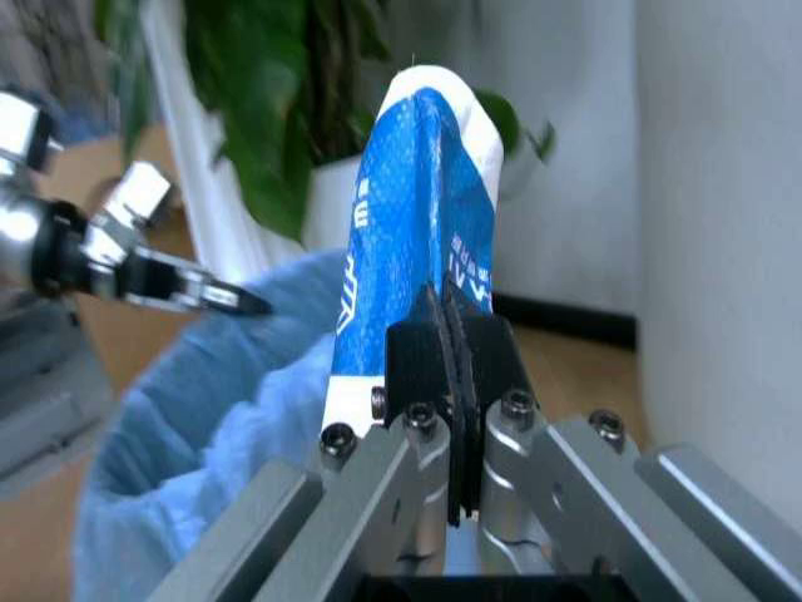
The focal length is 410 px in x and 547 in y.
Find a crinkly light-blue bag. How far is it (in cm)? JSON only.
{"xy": [427, 182], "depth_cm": 14.3}
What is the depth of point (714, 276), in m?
0.287
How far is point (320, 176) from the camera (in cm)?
57.0
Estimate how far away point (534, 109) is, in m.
0.871
